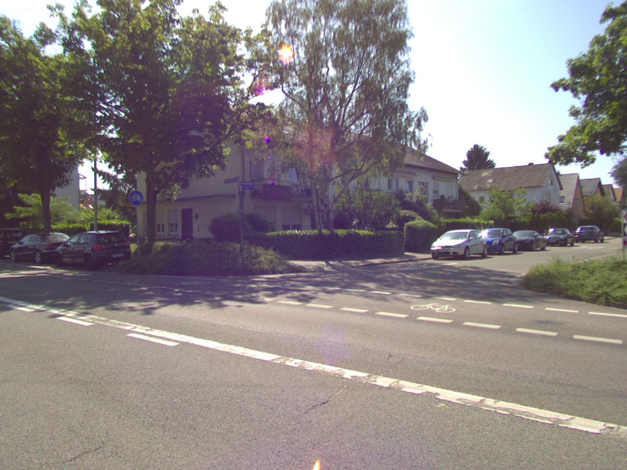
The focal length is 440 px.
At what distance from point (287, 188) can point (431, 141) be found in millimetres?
8871

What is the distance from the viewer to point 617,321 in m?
7.44

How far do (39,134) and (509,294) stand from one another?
25.7 metres

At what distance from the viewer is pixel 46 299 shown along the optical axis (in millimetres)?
8827

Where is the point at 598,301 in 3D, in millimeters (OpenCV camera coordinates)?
(5735, 1294, 9592)

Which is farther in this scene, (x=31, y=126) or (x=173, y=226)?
(x=173, y=226)

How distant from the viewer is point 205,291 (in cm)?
1034

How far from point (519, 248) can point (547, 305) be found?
70.1ft

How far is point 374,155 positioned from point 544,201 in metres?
51.6

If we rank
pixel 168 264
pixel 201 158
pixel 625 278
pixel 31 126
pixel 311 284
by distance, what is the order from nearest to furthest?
pixel 625 278
pixel 311 284
pixel 168 264
pixel 201 158
pixel 31 126

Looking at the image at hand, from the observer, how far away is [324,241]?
2103 centimetres

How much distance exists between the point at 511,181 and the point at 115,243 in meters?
61.8

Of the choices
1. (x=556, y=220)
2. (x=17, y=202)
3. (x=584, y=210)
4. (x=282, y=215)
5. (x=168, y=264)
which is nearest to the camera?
(x=168, y=264)

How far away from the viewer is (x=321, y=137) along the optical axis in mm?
21127

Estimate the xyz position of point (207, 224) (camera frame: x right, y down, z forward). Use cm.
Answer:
(-662, -61, 2716)

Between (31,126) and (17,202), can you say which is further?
(17,202)

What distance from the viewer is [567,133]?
729 inches

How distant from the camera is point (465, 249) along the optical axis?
22550 millimetres

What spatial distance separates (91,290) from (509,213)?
38.7 meters

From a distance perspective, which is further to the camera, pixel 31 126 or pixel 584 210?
pixel 584 210

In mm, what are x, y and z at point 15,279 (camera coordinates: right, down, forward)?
(-9384, 1369, 13230)

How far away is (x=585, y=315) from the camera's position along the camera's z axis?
7.93m

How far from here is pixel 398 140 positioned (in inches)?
792
